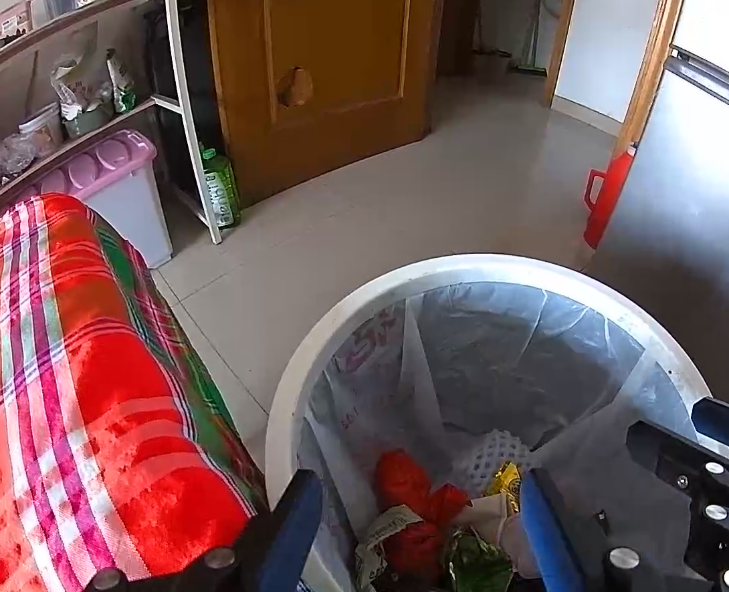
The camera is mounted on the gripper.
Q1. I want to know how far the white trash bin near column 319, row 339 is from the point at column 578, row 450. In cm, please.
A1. roughly 20.8 cm

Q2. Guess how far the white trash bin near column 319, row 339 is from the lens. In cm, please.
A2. roughly 21.0 cm

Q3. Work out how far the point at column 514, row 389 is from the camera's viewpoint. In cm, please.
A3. roughly 30.0 cm

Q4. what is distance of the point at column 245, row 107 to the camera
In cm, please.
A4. roughly 100.7 cm

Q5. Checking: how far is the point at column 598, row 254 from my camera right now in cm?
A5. roughly 62.0 cm

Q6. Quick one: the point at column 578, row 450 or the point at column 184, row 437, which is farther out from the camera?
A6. the point at column 578, row 450

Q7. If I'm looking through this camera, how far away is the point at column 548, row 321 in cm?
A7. roughly 25.8 cm

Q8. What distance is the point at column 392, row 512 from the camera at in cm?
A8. roughly 23.6 cm

